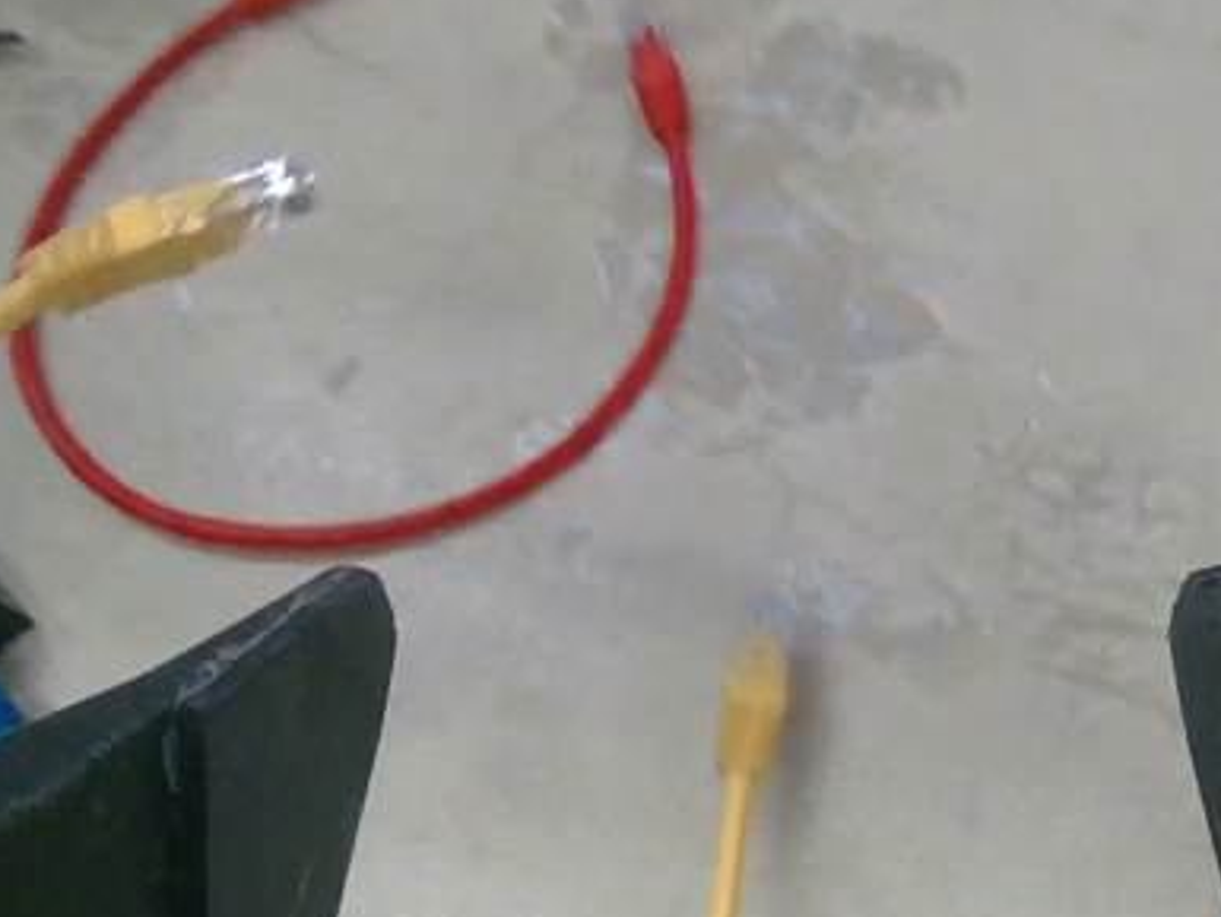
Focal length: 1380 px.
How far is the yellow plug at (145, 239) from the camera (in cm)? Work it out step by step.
True size ≈ 4.4 cm
Opposite edges: (22, 281), (311, 184)
Size in the image = sqrt((311 - 22)^2 + (281 - 184)^2) = 305 px
Distance = focal length * true size / size in the image = 1380 * 4.4 / 305 = 19.9 cm
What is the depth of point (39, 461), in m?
0.354
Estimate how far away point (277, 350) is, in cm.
36.8
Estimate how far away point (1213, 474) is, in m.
0.353
